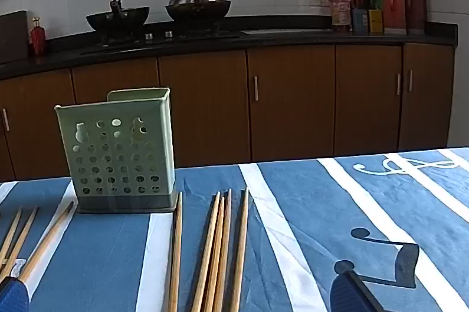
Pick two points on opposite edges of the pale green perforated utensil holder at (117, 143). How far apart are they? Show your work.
Real span ≈ 12.7 cm
Edge pixels: (66, 155), (172, 149)
Span in the image = √((172 - 66)² + (155 - 149)²) = 106 px
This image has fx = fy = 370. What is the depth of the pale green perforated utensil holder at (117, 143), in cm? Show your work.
Distance from the camera = focal length · real span / span in the image = 370 · 12.7 / 106 = 44.3 cm
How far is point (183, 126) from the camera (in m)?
1.556
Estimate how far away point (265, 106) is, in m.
1.526
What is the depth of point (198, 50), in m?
1.431
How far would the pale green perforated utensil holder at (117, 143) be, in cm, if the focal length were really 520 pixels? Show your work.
Distance from the camera = focal length · real span / span in the image = 520 · 12.7 / 106 = 62.3 cm
